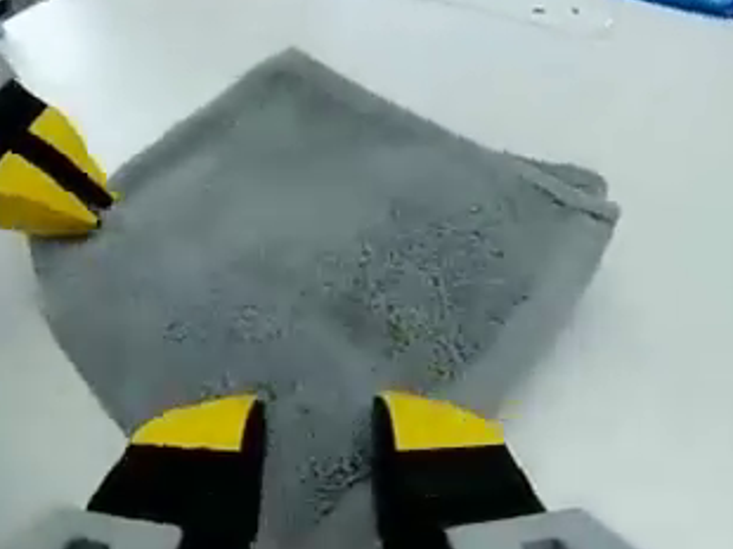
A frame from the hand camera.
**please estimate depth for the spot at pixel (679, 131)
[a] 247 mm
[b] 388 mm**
a

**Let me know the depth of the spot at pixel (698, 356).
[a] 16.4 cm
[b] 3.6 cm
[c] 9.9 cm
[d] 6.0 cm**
a

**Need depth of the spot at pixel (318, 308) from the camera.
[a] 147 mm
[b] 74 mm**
a

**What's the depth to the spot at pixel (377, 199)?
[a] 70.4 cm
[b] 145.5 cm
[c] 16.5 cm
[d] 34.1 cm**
c

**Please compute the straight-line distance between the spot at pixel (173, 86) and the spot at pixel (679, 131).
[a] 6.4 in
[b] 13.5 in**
b

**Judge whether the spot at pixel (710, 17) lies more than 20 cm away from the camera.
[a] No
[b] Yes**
b

